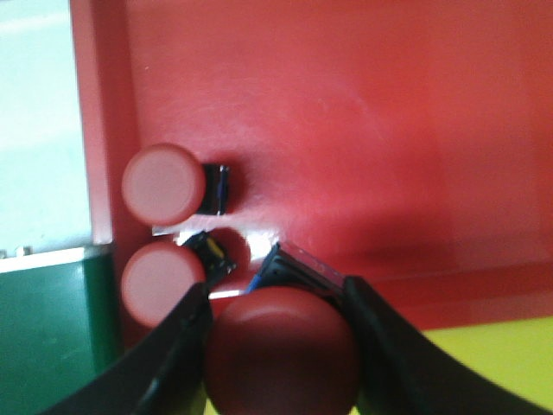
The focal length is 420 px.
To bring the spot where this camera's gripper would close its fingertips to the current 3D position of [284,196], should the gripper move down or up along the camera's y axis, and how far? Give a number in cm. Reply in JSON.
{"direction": "up", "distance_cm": 3.2}

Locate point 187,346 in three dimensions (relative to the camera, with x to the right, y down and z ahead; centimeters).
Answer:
(-1.7, 2.9, 8.3)

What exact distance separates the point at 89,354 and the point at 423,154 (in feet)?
0.697

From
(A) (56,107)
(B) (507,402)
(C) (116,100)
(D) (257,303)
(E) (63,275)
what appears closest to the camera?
(B) (507,402)

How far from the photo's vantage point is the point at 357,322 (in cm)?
9.6

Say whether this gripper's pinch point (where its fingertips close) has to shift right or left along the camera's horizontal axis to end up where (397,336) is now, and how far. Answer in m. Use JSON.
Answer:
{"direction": "right", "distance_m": 0.021}

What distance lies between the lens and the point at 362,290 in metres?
0.104

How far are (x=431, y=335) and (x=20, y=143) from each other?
289 millimetres

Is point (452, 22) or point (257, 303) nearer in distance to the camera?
point (257, 303)

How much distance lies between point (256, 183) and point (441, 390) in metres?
0.207

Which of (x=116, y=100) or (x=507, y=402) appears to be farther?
(x=116, y=100)

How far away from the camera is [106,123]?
247 mm

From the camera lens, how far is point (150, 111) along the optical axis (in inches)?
10.77

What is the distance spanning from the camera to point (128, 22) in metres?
0.277

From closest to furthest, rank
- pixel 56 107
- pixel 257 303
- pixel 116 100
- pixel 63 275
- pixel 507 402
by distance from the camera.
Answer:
pixel 507 402
pixel 257 303
pixel 63 275
pixel 116 100
pixel 56 107

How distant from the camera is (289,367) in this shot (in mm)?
88

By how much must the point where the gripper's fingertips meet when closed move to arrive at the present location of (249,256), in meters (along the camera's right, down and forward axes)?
(-0.018, 0.004, 0.146)

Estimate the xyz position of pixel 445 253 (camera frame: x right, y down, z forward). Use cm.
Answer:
(10.2, 3.4, 25.5)

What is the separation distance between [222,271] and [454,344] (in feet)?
0.476

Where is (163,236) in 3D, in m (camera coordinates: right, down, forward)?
(-0.069, 0.024, 0.267)

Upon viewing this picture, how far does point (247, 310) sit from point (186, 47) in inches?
8.79

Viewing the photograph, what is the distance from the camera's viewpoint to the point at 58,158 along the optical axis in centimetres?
28.0

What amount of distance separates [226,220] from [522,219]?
17.7cm

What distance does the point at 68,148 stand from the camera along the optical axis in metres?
0.280

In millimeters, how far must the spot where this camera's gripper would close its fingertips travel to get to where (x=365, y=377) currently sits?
30

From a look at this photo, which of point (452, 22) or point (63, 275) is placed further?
point (452, 22)

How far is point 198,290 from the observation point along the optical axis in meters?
0.106
